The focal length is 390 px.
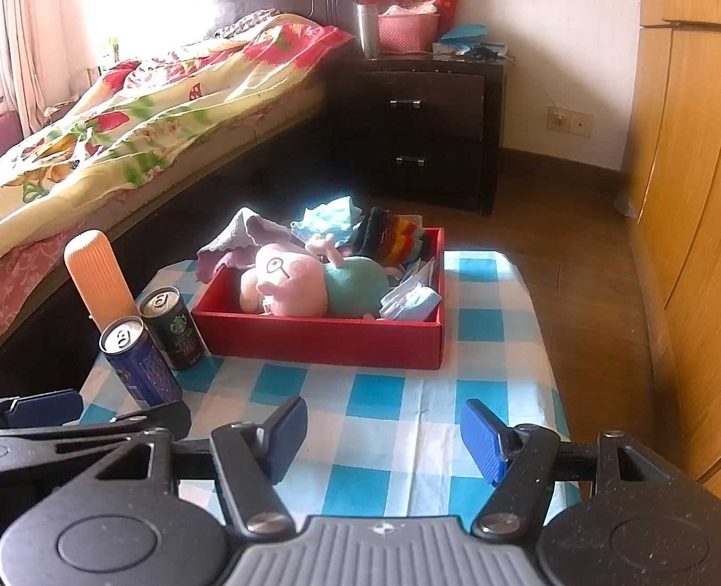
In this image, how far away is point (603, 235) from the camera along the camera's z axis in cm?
108.8

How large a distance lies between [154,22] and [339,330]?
2.187m

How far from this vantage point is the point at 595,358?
2.399 feet

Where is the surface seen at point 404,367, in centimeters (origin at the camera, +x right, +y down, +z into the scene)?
(4.8, 8.2, 42.8)

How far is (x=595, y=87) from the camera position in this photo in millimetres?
1088

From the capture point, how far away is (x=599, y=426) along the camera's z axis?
0.609 m

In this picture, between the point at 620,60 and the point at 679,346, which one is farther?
the point at 620,60

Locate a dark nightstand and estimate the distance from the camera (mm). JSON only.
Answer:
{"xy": [422, 121], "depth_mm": 1091}

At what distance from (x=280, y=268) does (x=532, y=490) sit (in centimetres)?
38.1

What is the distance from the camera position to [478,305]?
49.2 centimetres

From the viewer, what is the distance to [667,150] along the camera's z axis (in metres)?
0.702

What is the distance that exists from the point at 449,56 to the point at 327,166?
1.820 ft

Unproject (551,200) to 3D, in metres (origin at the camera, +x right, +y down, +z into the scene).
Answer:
(0.673, -0.336, 1.264)

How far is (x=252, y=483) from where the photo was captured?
6.6cm

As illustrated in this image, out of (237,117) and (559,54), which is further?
(559,54)

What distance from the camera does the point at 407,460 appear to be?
345 millimetres

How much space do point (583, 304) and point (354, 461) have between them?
76.2 cm

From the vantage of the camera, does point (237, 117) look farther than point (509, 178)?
No

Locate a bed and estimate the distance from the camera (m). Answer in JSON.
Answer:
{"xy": [115, 121], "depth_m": 0.814}
